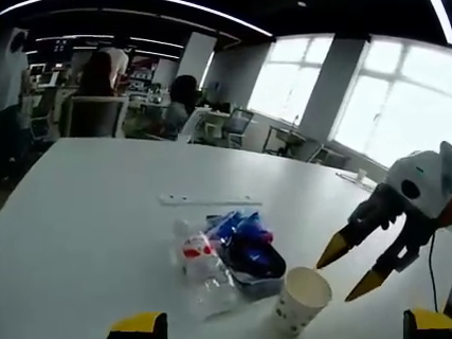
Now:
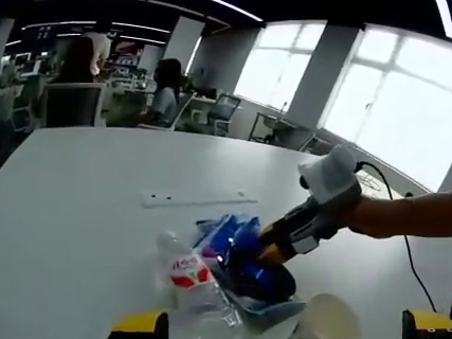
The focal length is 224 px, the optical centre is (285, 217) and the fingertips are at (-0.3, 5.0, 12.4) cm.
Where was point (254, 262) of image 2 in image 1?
[251, 246]
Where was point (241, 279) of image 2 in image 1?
[239, 258]
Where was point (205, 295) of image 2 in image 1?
[209, 267]
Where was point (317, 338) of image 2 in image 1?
[293, 300]
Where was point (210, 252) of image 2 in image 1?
[215, 237]
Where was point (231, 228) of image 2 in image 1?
[235, 221]
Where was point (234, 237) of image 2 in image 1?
[237, 227]
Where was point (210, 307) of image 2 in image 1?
[212, 277]
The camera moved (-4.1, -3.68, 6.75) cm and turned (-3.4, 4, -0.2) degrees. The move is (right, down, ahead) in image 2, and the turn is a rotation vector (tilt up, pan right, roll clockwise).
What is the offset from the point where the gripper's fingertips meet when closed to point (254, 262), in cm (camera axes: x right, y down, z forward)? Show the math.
Match in image 1: (251, 246)
Lens distortion: small
Without the rotation = (251, 246) rotated by (3.4, -4, 0.2) degrees = (235, 233)
Parallax in y = 233 - 262 = -29 px
Pixels from centre = 233 - 217 = 16 px
Depth = (focal length * move down - pixels from centre * move ahead) / parallax = (224 * (-3.68) - 16 * 6.75) / (-29) = (-824.32 - 108) / (-29) = -932.32 / (-29) = 32.1 cm
Right of the camera ~ -4.5 cm
Down from the camera ~ 6.6 cm
From the fingertips = (right, down, depth) - fingertips = (-4.5, 6.6, 32.1) - (-0.3, 5.0, 12.4) = (-4.2, 1.6, 19.7) cm
Between the fingers? no
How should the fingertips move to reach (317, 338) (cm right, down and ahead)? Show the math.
Match in image 1: (293, 300)
Lens distortion: too large to triangulate
Depth by eye ~ 18.9 cm
Right of the camera ~ 3.0 cm
Down from the camera ~ 11.5 cm
From the fingertips = (right, down, depth) - fingertips = (3.0, 11.5, 18.9) - (-0.3, 5.0, 12.4) = (3.3, 6.5, 6.5) cm
Between the fingers? no
